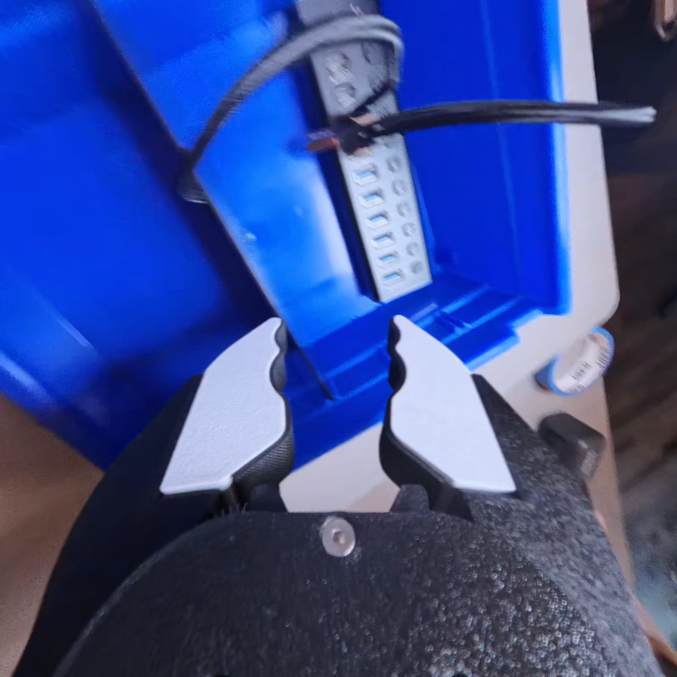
### Camera-to-pixel (307,321) range? (Unit: centimetres)
Approximately 22.6 cm.

### Estimate depth: pixel (426,209). (Unit: centimetres)
Approximately 21.7 cm.

### Camera distance of pixel (285,213)? (Unit: centimetres)
Approximately 19.6 cm.

### Let me know whether pixel (42,641) is farther from the camera than 9 cm.
No.

